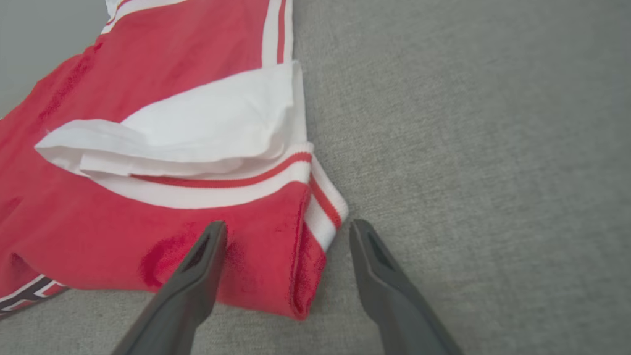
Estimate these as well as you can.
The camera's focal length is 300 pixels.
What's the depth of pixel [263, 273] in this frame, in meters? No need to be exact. 0.10 m
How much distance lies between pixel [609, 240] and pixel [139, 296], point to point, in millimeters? 163 mm
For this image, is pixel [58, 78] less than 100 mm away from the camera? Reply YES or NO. NO
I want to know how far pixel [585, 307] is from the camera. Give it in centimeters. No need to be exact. 8 cm
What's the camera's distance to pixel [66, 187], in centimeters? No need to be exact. 16 cm
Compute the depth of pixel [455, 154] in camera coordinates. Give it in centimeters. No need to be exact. 11 cm
